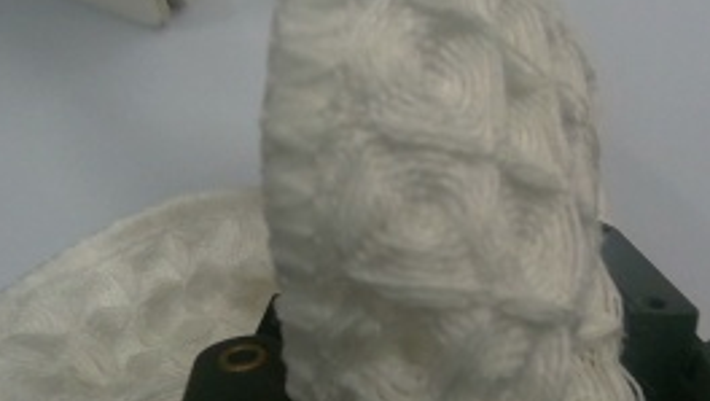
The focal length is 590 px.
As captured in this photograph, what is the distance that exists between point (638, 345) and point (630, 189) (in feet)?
0.396

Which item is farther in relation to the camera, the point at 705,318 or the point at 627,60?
the point at 627,60

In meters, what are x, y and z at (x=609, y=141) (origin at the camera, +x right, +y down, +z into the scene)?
(0.085, -0.020, 0.189)

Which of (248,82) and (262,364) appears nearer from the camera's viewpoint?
(262,364)

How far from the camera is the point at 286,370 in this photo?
0.234 ft

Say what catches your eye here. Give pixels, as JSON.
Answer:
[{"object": "knitted cloth", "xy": [431, 213]}]

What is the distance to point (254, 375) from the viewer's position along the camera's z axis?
7.1 cm

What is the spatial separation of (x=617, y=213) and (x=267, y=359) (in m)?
0.137

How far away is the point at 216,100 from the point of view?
0.203 meters

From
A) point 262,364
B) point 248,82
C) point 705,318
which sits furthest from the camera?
point 248,82

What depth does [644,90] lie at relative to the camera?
0.652ft

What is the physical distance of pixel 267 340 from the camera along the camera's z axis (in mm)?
78

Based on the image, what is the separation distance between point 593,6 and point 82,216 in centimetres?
19.4

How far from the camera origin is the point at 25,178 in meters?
0.191

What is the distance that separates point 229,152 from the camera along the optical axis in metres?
0.193

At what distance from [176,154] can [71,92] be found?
0.154 feet

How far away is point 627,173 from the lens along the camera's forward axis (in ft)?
0.597

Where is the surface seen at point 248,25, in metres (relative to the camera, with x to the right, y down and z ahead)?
(-0.038, -0.064, 0.221)
